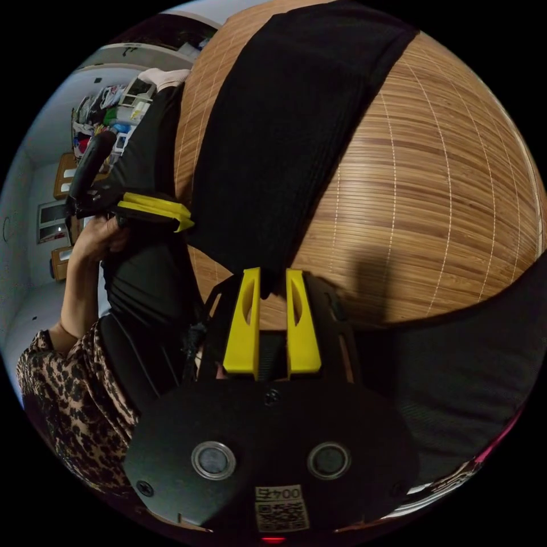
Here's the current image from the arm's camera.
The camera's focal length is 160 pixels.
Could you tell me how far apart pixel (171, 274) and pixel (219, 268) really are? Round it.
11 cm
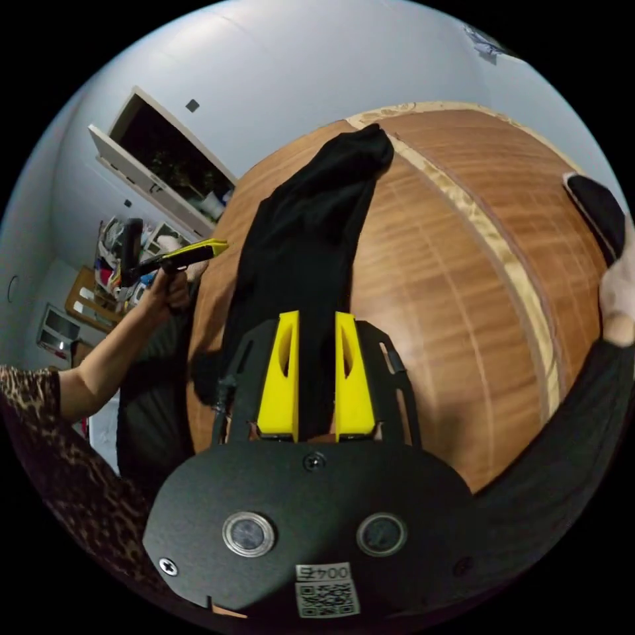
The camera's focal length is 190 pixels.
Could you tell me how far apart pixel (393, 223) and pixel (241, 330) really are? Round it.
35 cm
